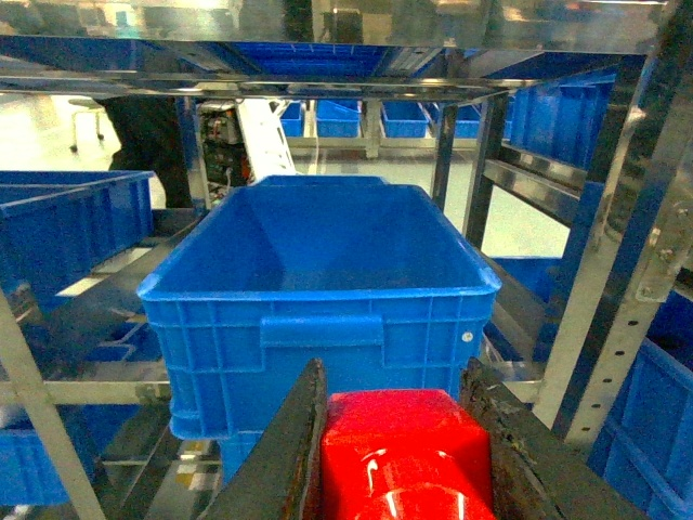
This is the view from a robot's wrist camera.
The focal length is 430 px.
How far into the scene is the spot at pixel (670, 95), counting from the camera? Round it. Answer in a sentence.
From the viewpoint of this photo, the spot at pixel (670, 95) is 38 cm away.

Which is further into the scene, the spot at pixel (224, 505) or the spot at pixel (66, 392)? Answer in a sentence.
Of the spot at pixel (224, 505) and the spot at pixel (66, 392), the one sitting further away is the spot at pixel (66, 392).

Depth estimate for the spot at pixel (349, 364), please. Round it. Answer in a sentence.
Looking through the camera, the spot at pixel (349, 364) is about 40 cm away.

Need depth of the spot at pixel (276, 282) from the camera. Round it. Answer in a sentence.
Looking through the camera, the spot at pixel (276, 282) is about 77 cm away.

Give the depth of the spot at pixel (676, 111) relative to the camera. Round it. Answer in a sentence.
From the lens, the spot at pixel (676, 111) is about 39 cm away.

